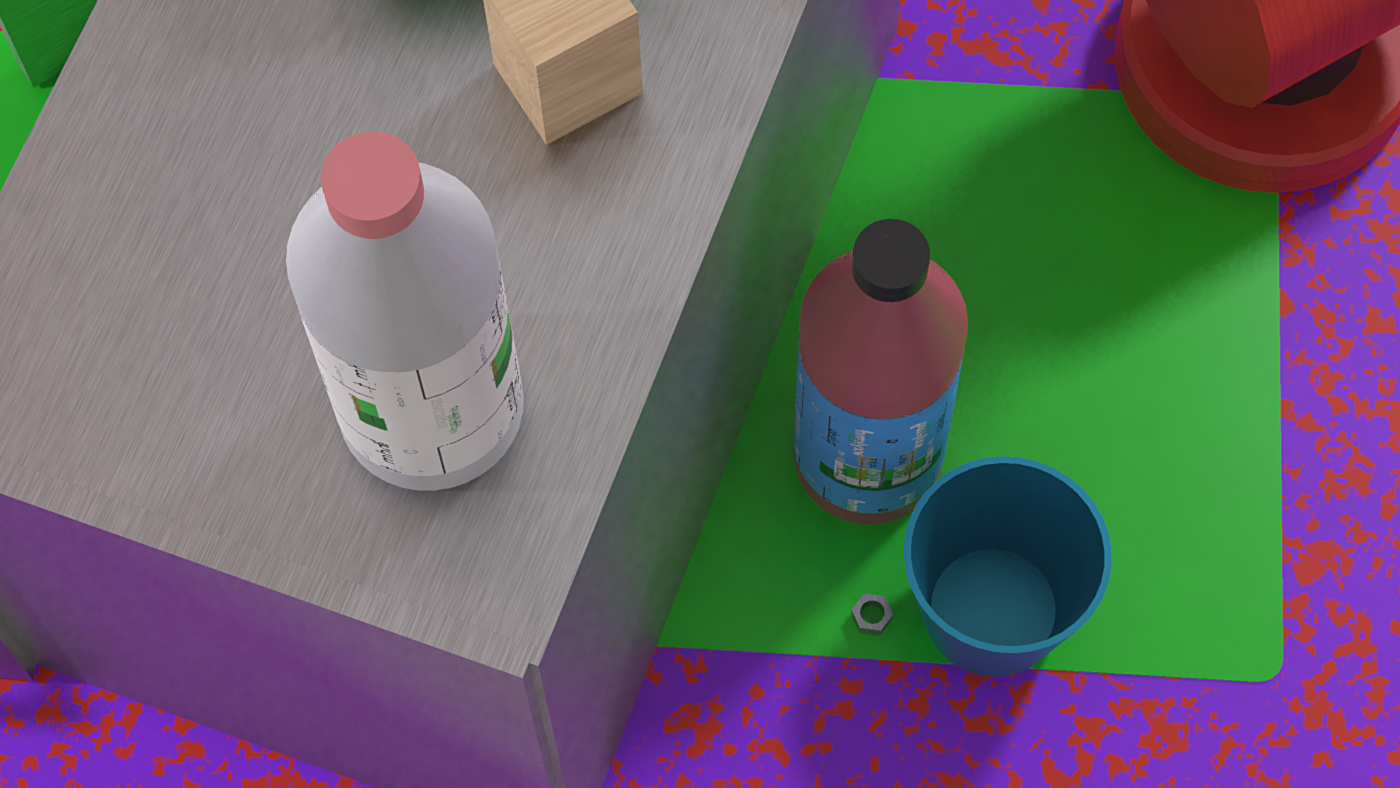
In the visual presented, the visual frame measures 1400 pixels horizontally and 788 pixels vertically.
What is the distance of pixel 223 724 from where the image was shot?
4.107 feet

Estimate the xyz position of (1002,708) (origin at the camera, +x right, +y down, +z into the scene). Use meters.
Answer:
(0.134, 0.139, 1.268)

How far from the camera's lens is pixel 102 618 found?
1.148 m

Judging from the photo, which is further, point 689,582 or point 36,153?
point 689,582

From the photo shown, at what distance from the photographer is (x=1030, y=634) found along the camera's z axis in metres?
1.276

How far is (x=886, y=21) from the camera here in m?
1.349

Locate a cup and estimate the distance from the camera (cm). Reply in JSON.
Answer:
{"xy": [1005, 562], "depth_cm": 128.9}

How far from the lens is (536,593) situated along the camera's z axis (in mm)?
1007

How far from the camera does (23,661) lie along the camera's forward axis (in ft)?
4.122

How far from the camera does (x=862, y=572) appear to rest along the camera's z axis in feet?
4.239

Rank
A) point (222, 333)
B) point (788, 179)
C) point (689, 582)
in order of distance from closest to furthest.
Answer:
point (222, 333) < point (788, 179) < point (689, 582)

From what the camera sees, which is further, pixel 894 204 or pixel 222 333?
pixel 894 204

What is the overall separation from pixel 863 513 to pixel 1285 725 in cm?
20.8

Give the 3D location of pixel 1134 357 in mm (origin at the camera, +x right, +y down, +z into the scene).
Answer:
(201, -17, 1330)

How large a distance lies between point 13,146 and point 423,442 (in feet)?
1.589

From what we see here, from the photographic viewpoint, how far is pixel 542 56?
1019 mm

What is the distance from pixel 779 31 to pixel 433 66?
13.2 centimetres

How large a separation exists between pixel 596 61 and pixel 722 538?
0.323 metres
